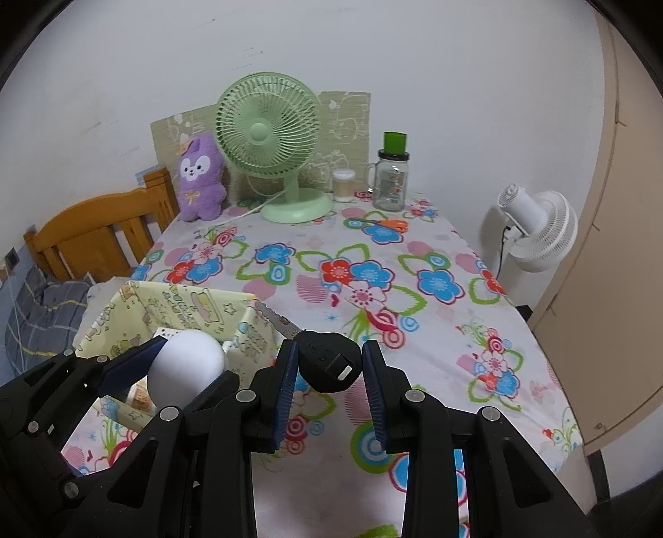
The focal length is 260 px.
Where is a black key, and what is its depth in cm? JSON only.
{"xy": [327, 362], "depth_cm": 11.6}
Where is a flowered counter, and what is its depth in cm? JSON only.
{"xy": [414, 298], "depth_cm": 36.1}
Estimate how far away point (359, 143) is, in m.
0.598
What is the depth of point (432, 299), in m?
0.359
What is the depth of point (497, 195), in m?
0.704
